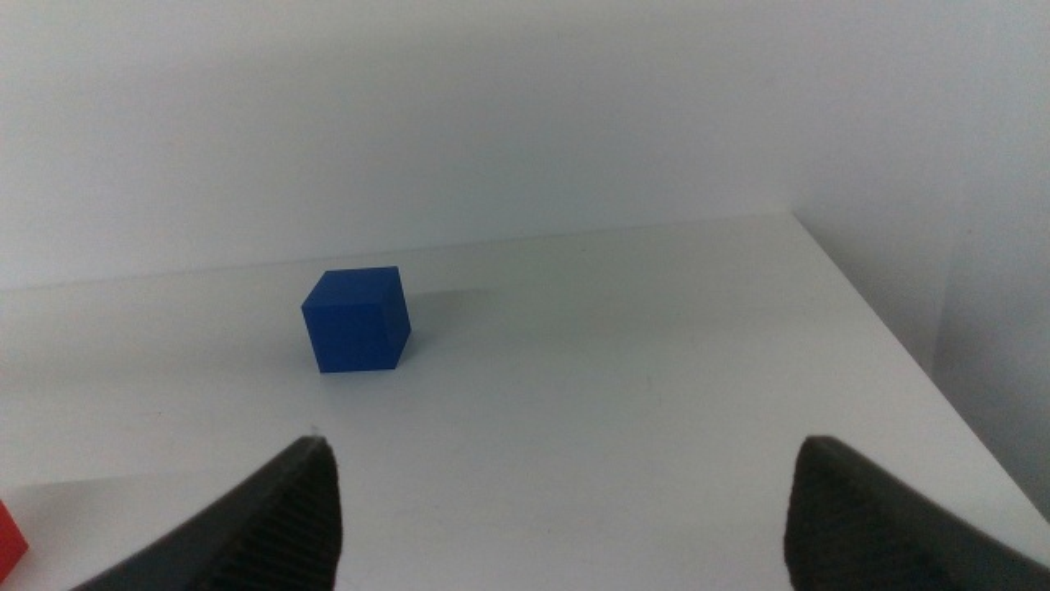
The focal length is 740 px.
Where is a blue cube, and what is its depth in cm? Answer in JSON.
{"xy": [355, 311], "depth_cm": 46.4}
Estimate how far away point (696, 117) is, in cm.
61.9
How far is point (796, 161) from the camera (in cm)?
63.9
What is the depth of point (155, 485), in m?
0.405
